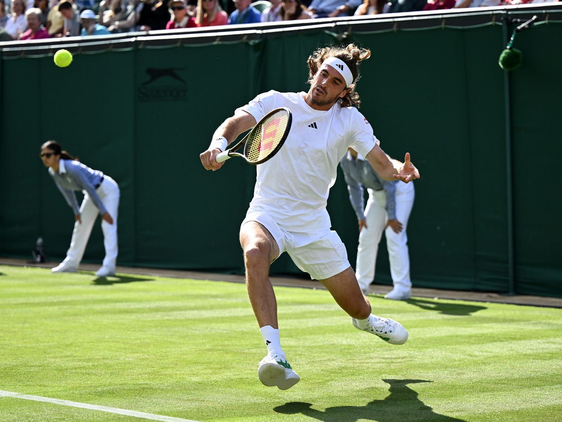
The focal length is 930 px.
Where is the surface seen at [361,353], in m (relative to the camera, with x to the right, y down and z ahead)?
(0.63, 1.11, 7.26)

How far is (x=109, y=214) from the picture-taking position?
1372cm

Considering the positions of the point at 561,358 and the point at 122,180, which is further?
the point at 122,180

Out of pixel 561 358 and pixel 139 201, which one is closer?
pixel 561 358

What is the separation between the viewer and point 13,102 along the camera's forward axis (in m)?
17.1

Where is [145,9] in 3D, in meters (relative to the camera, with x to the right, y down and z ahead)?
(-2.51, -3.72, 17.15)

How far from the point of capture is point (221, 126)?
234 inches

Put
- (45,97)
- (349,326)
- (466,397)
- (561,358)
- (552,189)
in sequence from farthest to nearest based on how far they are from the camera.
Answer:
(45,97), (552,189), (349,326), (561,358), (466,397)

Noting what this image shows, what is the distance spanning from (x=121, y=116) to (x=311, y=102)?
10163mm

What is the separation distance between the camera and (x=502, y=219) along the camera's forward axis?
11927 millimetres

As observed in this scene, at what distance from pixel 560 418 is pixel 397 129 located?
8.13 meters

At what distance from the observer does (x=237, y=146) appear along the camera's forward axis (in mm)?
6153

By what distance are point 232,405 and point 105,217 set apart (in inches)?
341

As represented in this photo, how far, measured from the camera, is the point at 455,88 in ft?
40.4

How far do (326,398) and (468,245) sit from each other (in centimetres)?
710

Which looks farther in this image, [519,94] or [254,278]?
[519,94]

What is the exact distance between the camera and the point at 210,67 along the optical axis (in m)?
15.0

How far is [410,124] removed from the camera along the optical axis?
12.7 metres

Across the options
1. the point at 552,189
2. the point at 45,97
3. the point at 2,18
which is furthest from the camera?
the point at 2,18

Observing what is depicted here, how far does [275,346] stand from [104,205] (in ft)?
29.1

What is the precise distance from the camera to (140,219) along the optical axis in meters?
15.7

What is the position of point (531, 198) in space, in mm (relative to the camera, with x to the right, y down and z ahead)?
(3154, -160, 11699)

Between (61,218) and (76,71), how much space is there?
2.63 meters
